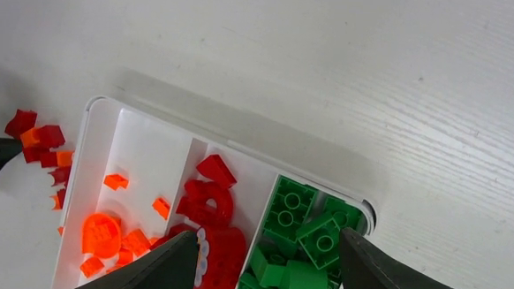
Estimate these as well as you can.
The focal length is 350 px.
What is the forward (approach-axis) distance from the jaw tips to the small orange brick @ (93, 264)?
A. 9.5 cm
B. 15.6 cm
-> A.
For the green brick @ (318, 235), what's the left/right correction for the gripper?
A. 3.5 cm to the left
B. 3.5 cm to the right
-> B.
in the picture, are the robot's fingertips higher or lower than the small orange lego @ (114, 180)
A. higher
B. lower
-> B.
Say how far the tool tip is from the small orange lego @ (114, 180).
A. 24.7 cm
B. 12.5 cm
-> A.
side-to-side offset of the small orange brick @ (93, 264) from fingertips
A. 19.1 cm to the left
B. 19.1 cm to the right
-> A.
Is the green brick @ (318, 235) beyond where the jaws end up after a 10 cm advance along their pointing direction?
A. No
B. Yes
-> A.
